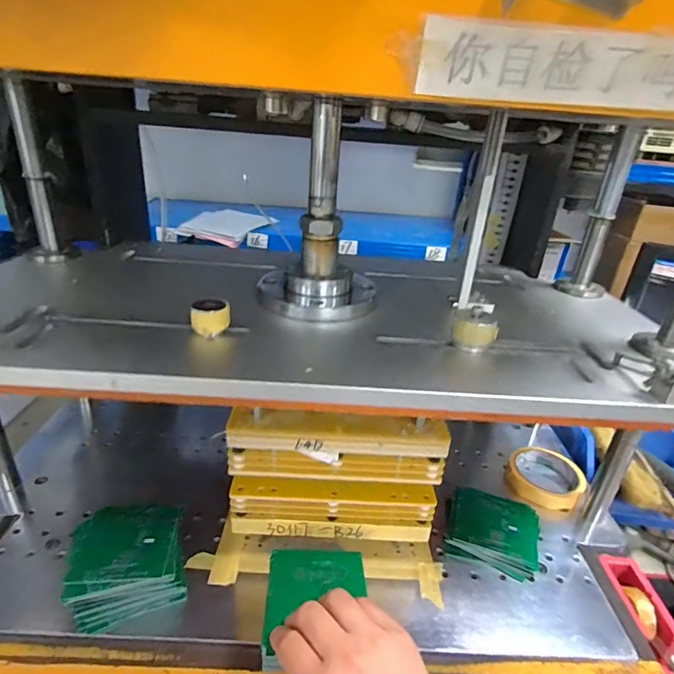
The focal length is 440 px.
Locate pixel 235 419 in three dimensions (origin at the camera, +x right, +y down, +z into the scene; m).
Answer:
(-0.089, 0.072, 0.388)

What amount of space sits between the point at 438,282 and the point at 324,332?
0.194m

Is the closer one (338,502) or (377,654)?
(377,654)

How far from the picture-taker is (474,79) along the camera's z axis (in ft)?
0.862

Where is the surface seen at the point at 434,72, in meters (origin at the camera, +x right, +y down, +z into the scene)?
(0.057, -0.155, 0.261)

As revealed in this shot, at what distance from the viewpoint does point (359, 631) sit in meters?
0.290

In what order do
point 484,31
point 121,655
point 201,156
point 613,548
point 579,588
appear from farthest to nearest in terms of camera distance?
point 201,156 → point 613,548 → point 579,588 → point 121,655 → point 484,31

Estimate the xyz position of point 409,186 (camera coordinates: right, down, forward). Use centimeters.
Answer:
(29.7, -61.6, 181.9)

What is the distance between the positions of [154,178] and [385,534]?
1672 mm

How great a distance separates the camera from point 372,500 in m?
0.427

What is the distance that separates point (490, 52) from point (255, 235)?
127.6 centimetres

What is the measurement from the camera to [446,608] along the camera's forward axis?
41.8 centimetres

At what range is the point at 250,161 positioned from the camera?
5.900 ft

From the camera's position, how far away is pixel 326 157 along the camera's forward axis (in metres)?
0.437

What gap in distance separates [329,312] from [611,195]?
37.2cm

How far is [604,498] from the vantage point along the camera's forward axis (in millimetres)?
507

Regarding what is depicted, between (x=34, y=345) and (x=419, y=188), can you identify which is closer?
(x=34, y=345)

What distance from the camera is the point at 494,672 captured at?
1.228 ft

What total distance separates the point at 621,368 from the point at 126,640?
1.595 ft

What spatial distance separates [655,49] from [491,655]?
45.9cm

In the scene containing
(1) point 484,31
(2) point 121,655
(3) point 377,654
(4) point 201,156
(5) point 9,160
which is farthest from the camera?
(4) point 201,156

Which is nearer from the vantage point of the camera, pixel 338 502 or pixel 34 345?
pixel 34 345

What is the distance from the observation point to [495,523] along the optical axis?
0.492 metres
